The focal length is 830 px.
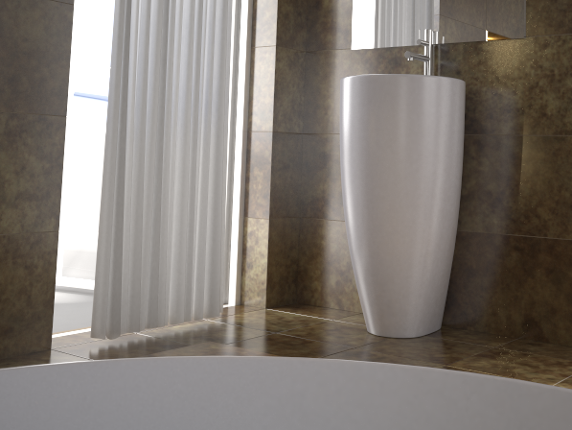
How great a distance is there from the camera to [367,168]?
2845mm

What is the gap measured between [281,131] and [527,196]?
106 centimetres

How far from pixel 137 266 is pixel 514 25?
157 centimetres

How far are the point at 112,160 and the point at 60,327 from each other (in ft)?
2.48

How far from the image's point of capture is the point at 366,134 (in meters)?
2.83

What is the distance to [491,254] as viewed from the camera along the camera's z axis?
304cm

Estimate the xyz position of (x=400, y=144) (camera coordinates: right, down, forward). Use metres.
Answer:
(0.39, -0.24, 2.79)

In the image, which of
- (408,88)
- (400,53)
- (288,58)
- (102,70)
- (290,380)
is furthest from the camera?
(102,70)

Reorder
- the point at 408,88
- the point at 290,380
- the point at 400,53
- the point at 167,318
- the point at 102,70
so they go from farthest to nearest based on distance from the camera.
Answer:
the point at 102,70 > the point at 400,53 > the point at 167,318 > the point at 408,88 > the point at 290,380

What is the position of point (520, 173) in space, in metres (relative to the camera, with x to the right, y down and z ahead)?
(0.84, -0.15, 2.95)

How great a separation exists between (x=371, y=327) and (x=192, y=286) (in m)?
0.66

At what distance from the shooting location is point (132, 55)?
2775 mm

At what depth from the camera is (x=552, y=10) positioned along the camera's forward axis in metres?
2.84

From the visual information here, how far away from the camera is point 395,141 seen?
279cm

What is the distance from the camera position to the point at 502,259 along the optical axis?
119 inches

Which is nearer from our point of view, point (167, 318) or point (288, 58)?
point (167, 318)

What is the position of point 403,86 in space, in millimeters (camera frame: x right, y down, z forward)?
(400, -431, 2770)

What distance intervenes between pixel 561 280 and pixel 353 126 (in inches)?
35.1

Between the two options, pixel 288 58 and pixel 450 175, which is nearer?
pixel 450 175

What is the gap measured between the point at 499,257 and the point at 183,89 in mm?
1290

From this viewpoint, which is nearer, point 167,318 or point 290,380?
point 290,380

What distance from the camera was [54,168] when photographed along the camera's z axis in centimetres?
264

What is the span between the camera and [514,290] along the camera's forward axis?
9.81 feet
